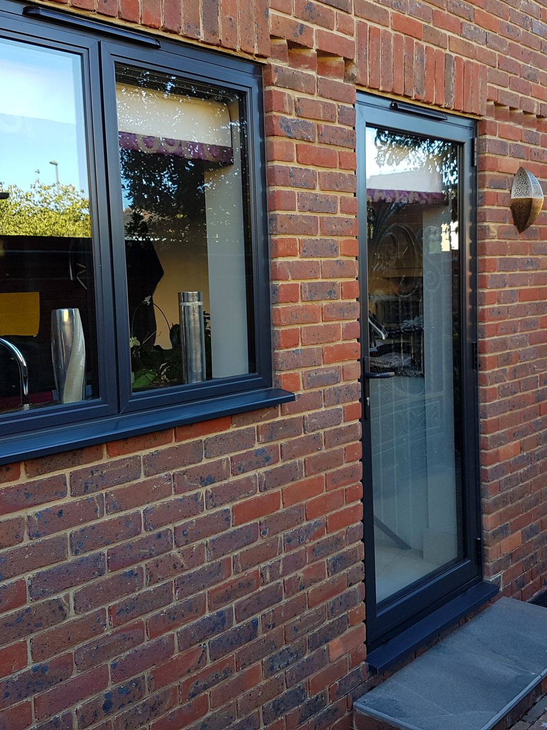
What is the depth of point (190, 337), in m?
2.676
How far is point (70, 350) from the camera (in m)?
2.285
